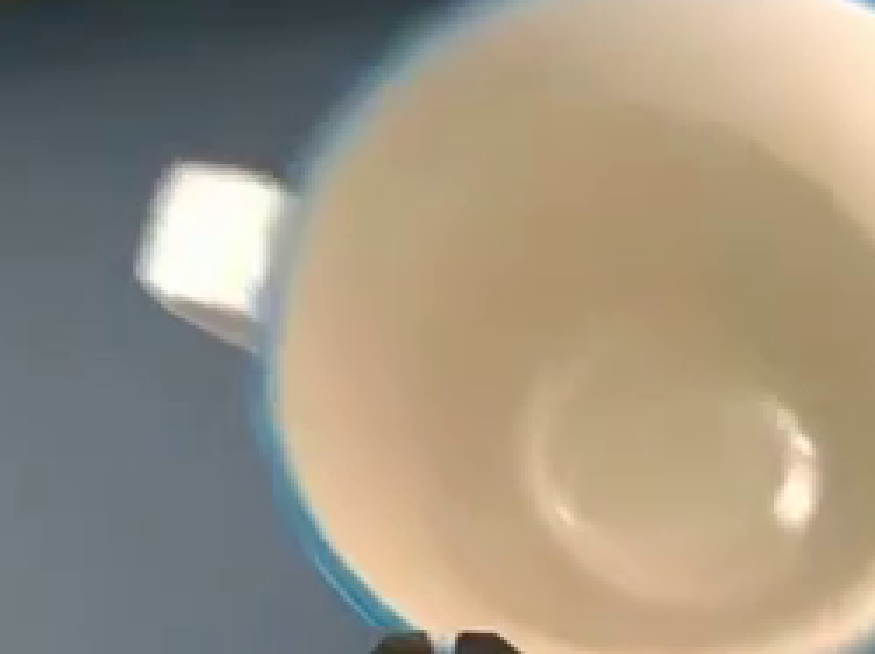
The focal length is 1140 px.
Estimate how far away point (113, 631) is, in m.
0.235
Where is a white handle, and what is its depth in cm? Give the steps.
Location: (208, 239)
Opposite edges: (191, 321), (225, 171)
Apparent size = sqrt((225 - 191)**2 + (321 - 171)**2) = 154 px
Physical size ~ 2.1 cm
Depth = focal length * physical size / apparent size = 1140 * 2.1 / 154 = 15.5 cm
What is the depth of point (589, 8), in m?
0.114
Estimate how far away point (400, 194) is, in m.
0.123
